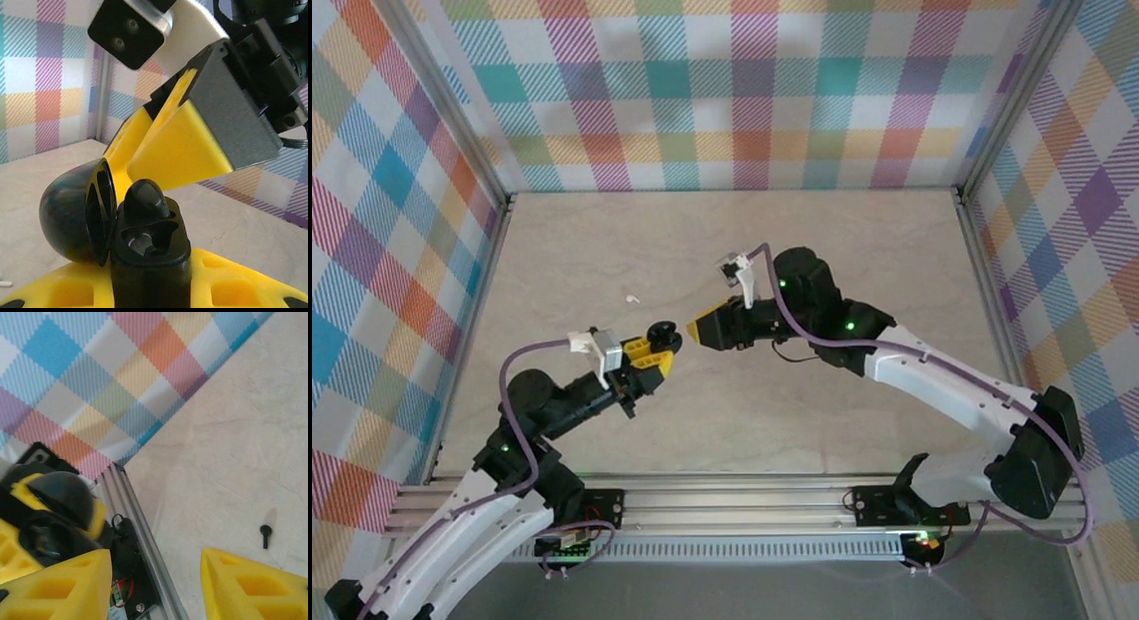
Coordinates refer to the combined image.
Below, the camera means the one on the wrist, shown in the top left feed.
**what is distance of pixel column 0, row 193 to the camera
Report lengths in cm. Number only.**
60.5

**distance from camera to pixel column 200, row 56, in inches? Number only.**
5.8

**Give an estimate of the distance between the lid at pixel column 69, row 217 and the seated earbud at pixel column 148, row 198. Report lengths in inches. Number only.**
1.1

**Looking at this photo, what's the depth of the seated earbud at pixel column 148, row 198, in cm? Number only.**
8.6

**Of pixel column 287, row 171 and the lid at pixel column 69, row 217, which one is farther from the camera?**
pixel column 287, row 171

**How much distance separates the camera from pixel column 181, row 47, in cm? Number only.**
18.6

